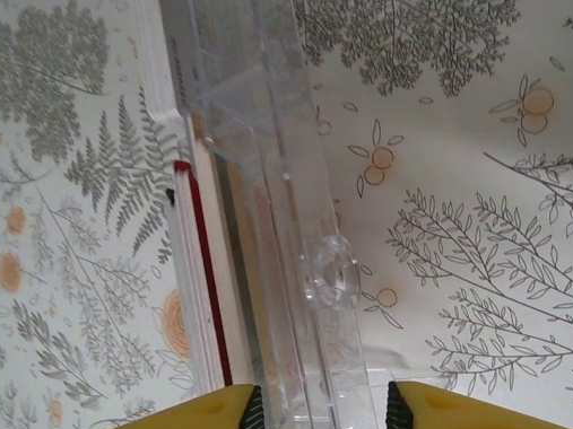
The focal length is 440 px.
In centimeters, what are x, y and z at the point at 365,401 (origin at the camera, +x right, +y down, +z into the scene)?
(3.4, 8.0, 18.4)

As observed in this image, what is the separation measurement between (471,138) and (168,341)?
188 millimetres

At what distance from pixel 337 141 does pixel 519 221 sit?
0.083 m

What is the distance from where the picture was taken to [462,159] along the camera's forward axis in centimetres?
16.8

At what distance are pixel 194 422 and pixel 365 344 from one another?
127 mm

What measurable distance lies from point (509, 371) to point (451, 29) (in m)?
0.134

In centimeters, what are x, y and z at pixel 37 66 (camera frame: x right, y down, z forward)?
(-17.0, -10.2, 31.9)

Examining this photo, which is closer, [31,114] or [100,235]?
[100,235]

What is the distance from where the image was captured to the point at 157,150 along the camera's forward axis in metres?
0.256

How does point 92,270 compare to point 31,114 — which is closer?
point 92,270

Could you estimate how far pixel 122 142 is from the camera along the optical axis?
0.271 m

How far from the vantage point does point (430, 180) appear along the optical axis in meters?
0.175

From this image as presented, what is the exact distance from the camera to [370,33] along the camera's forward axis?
190mm

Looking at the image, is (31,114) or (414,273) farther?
(31,114)

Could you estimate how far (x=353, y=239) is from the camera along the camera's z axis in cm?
19.1

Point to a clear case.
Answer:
(284,112)

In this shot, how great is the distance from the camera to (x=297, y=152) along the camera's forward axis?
19.2 centimetres

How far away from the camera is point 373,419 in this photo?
0.184 m
